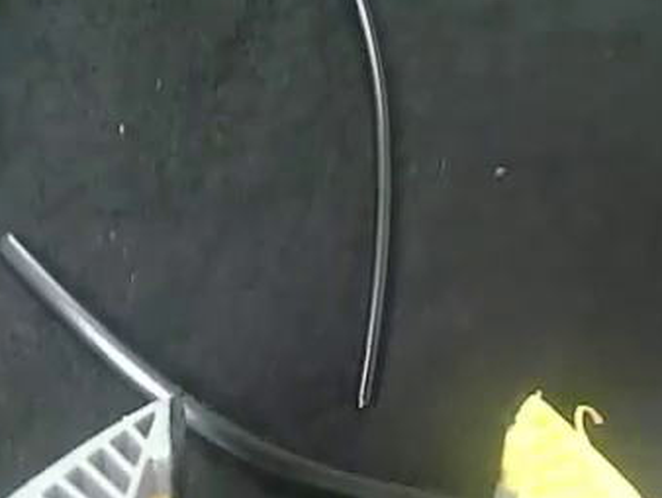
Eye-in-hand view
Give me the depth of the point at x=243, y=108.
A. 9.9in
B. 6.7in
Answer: B
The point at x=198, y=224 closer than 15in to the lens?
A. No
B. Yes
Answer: B
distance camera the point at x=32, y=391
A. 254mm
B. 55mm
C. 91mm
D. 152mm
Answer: D
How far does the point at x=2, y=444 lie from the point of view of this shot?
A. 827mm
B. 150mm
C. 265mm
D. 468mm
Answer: B
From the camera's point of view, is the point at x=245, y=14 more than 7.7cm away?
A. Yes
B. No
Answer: A
